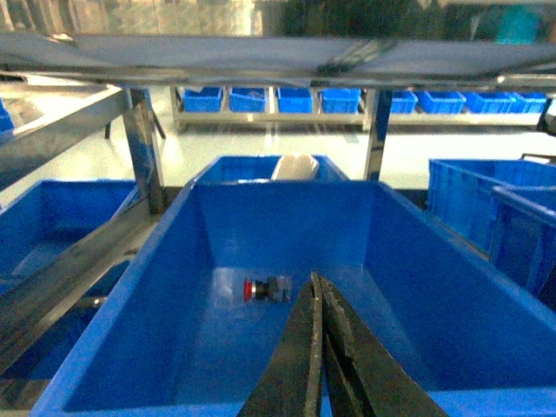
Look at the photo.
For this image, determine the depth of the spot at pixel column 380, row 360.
6.7 centimetres
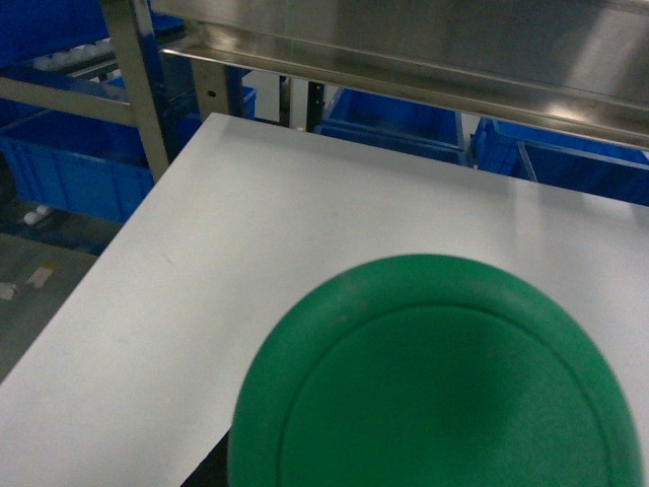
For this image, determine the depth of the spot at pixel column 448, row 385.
6.9 centimetres
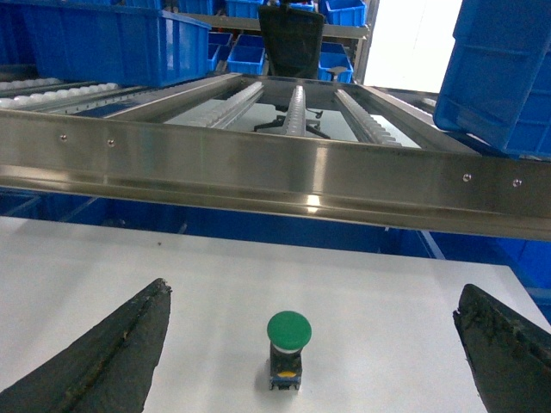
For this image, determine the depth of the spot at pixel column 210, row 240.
50.5 centimetres
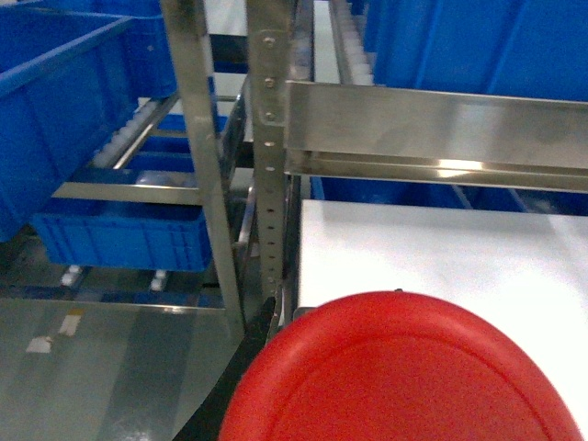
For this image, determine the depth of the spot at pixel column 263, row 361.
7.3 centimetres
